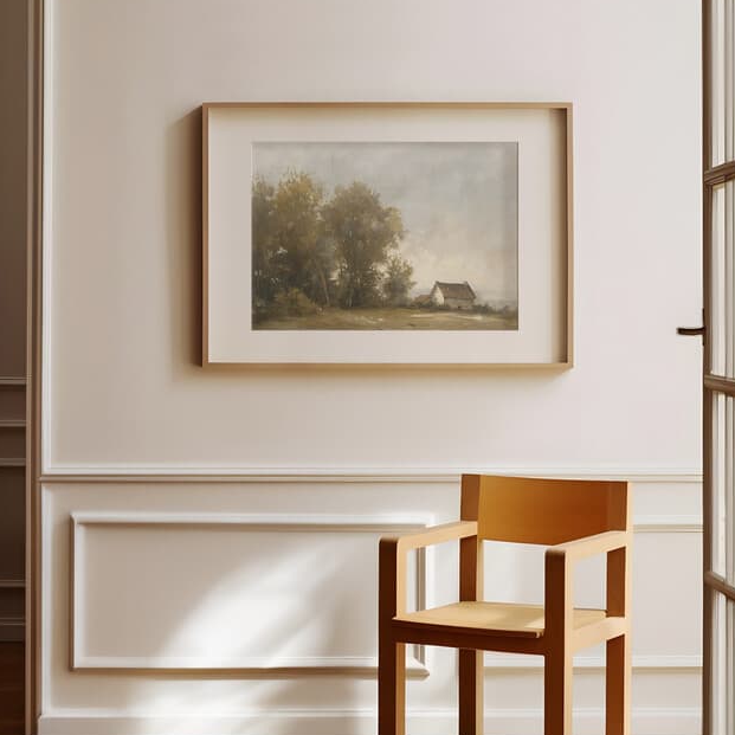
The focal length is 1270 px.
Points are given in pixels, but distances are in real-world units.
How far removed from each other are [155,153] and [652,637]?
1.98 meters

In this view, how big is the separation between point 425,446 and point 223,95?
1152mm

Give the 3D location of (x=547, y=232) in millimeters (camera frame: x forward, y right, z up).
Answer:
(3637, 513, 385)

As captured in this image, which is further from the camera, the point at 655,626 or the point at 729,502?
the point at 655,626

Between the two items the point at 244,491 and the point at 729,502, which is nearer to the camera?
the point at 729,502

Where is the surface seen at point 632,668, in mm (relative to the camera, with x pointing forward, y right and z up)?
(3584, 753, -854)

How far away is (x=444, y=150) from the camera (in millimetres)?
3639

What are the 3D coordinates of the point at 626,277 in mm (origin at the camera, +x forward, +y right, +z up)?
(3635, 741, 257)

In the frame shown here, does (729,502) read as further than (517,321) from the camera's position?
No

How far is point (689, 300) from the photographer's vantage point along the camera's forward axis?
11.9ft

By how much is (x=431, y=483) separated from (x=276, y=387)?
52 centimetres

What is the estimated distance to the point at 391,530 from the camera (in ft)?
11.9

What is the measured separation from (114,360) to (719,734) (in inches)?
79.6

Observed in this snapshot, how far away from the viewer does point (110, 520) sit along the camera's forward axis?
3.60 m

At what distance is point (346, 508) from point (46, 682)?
98cm

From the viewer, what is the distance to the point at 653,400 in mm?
3623

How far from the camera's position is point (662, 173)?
3631 millimetres

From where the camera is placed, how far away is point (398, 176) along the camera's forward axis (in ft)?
12.0

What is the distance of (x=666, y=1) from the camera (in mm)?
3636

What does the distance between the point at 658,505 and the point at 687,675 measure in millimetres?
488

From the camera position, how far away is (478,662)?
350cm
